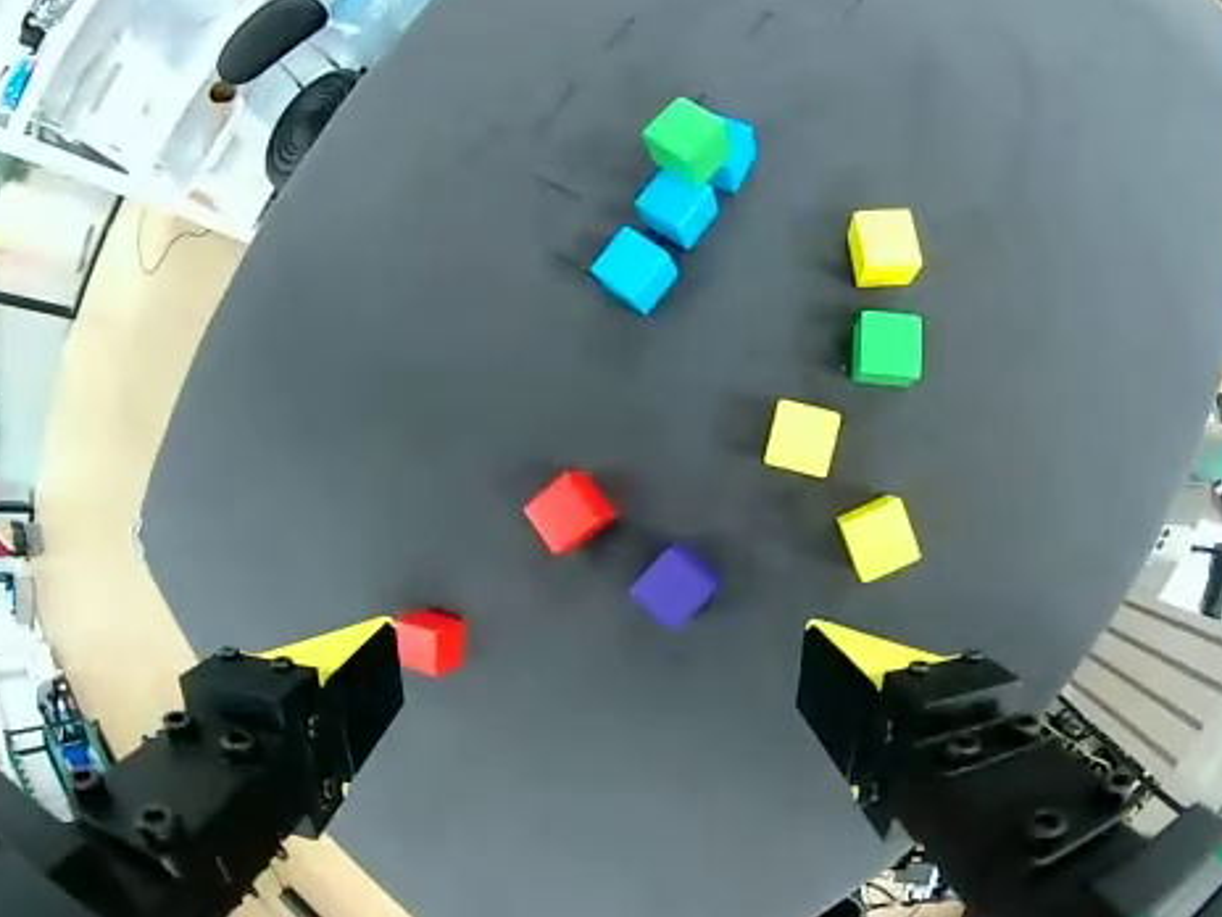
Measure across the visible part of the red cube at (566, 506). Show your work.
Actual size ≈ 3.4 cm
Edges: (551, 483), (589, 540)
Size in pixels = √((589 − 551)² + (540 − 483)²) = 69 px
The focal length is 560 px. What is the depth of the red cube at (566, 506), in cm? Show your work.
Distance = focal length × actual size ÷ size in pixels = 560 × 3.4 ÷ 69 = 27.6 cm
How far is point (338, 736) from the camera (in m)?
0.077
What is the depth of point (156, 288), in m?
1.732
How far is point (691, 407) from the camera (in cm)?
28.5
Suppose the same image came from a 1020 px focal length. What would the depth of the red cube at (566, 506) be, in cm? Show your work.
Distance = focal length × actual size ÷ size in pixels = 1020 × 3.4 ÷ 69 = 50.3 cm
